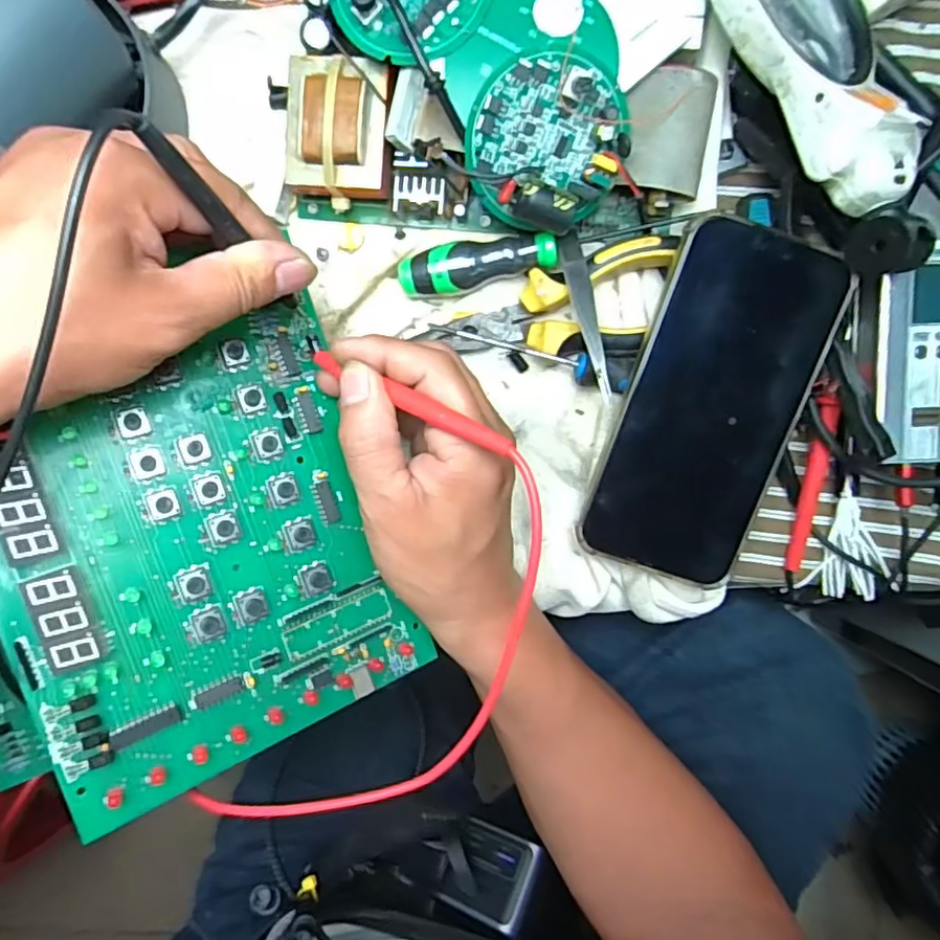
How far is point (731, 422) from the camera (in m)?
0.287
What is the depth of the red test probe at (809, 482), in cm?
32.0
